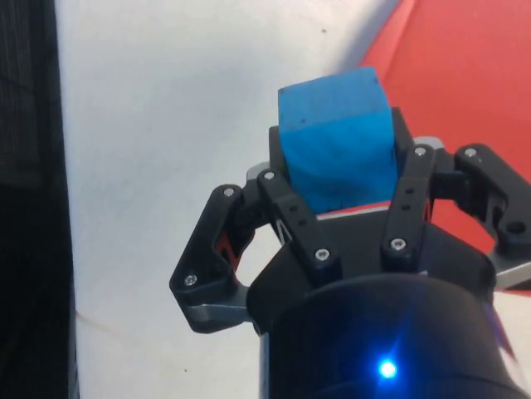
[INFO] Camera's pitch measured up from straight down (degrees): 36 degrees
